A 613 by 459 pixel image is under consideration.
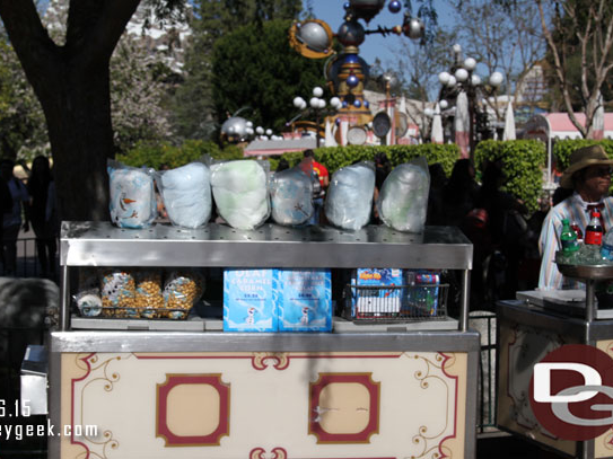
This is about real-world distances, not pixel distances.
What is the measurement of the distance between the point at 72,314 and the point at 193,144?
3627 centimetres

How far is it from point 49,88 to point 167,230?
241 centimetres

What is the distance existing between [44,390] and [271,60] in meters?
50.9

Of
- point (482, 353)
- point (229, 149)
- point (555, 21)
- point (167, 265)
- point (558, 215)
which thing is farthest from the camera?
point (229, 149)

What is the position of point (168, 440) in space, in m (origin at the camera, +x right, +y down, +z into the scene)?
(-0.66, 1.02, 3.56)

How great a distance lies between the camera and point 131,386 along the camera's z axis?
3.49 meters

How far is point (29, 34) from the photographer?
5.47 meters

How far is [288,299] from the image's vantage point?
3634 mm

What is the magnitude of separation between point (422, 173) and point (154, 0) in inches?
215

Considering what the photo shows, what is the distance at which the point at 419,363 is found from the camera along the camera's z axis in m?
3.65

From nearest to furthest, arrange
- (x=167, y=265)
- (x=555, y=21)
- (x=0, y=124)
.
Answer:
(x=167, y=265)
(x=555, y=21)
(x=0, y=124)

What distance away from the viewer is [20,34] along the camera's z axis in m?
5.49

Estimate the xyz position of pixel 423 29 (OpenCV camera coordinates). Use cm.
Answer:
(128, -218, 810)

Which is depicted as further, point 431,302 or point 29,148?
point 29,148

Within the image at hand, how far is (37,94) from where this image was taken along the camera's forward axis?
557cm

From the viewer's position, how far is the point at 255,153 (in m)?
41.1

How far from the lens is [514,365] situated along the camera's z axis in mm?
4213

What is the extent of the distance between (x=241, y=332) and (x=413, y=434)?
101 centimetres

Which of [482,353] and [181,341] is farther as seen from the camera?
[482,353]

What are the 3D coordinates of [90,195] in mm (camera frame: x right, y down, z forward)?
(-1663, -261, 5690)

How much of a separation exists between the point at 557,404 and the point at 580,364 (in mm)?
283

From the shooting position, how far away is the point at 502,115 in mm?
36361
